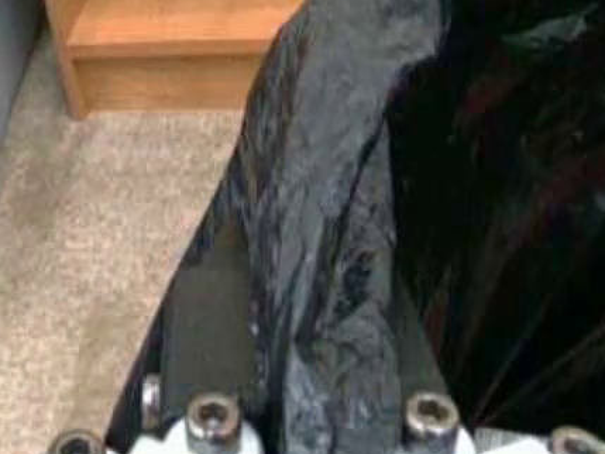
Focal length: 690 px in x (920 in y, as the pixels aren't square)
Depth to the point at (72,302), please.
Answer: 0.563 m
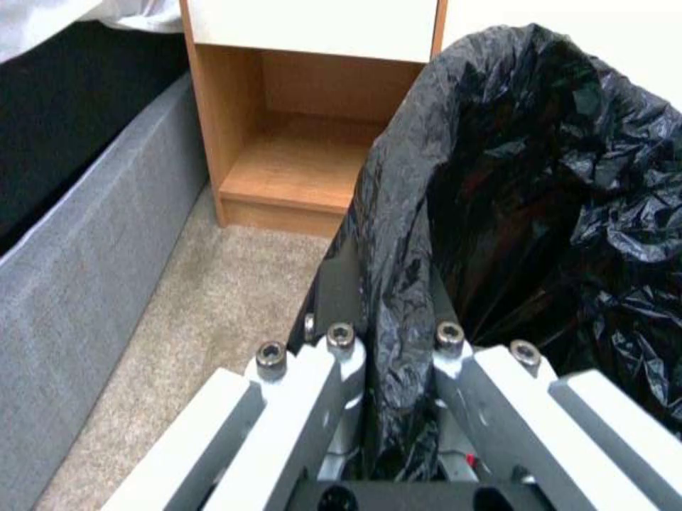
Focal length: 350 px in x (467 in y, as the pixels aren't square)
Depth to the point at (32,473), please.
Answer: 0.388 m
